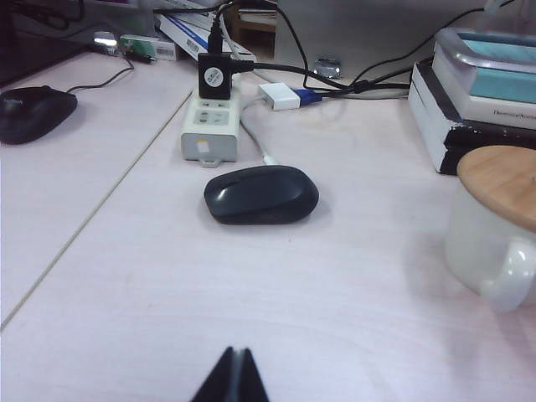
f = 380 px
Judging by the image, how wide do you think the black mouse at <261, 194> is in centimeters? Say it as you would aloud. Five centimetres
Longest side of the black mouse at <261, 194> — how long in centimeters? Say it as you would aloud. Ten centimetres
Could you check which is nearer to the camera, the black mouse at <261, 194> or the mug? The mug
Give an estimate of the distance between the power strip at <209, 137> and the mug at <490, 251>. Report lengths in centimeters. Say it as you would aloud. Twenty-six centimetres
